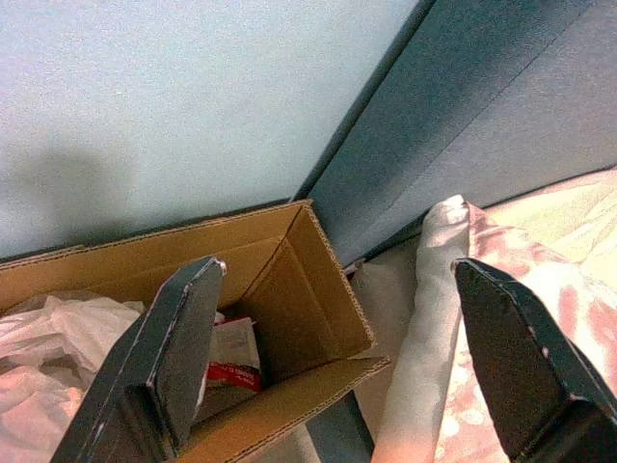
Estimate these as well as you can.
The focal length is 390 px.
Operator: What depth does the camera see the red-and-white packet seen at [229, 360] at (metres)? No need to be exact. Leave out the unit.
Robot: 0.65
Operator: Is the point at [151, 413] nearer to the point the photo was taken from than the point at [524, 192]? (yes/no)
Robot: yes
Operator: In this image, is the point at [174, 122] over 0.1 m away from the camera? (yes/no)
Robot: yes
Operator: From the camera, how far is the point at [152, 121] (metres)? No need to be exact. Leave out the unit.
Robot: 0.32
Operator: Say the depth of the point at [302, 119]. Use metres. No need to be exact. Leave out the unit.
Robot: 0.40
